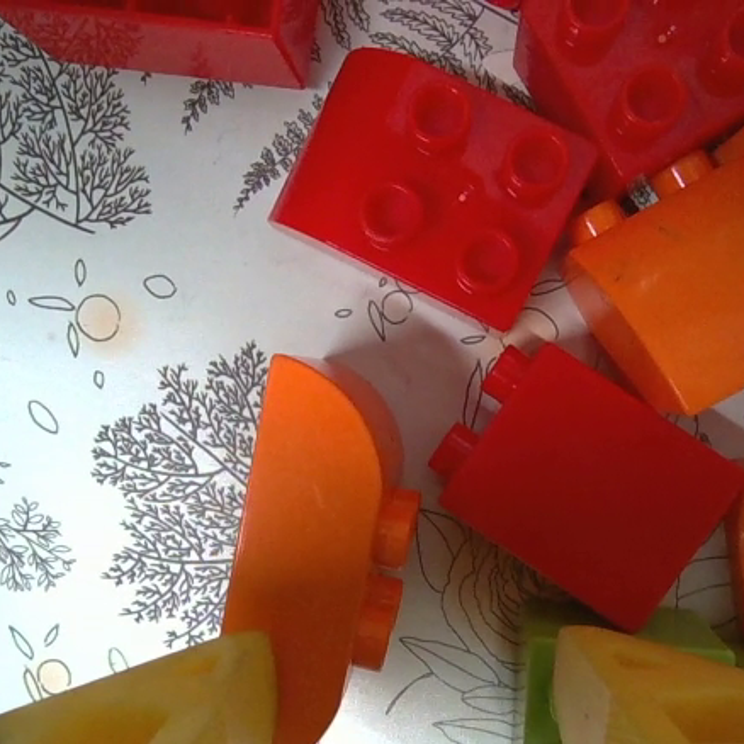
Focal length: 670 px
In a y-up frame laid over the photo, is the y component of the offset vector from the light green brick seen at <539, 731> toward the curved orange brick seen at <310, 544> positive or negative?
positive
If the light green brick seen at <539, 731> tows the curved orange brick seen at <310, 544> behind it, which way is the pair heading in the image, right or left?
right
Would tapping the light green brick seen at <539, 731> from the left move it closer to the middle of the image?
no
